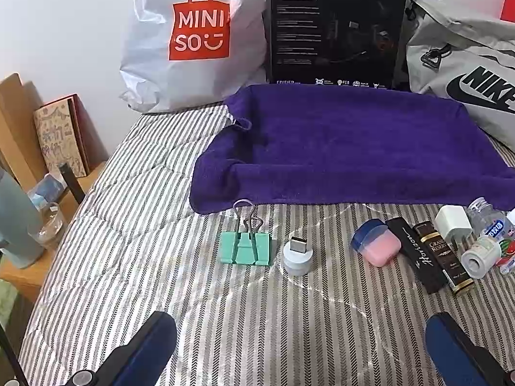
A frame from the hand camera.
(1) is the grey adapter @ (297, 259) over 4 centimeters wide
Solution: no
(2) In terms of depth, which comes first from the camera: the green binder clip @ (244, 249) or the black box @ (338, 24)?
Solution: green binder clip
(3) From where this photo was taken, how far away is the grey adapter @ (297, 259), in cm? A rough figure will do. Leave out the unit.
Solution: 23
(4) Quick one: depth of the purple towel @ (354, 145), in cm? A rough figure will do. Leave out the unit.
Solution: 35
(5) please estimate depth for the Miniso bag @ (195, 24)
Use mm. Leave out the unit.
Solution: 311
